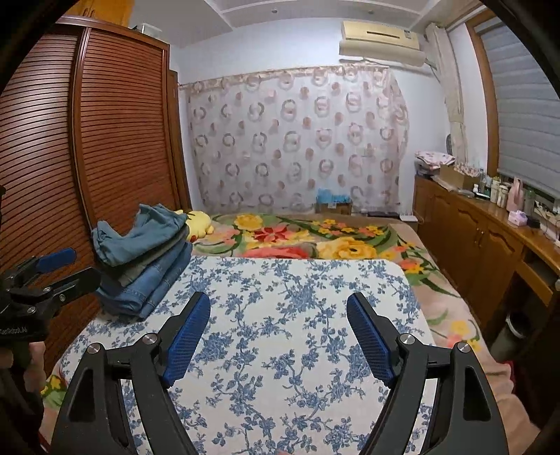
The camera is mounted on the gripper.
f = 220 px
Prompt: Locate a floral sheet with one point. Don't guess: give unknown if it isn't shown.
Response: (287, 315)

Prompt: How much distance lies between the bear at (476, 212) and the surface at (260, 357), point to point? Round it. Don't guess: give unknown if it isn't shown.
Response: unknown

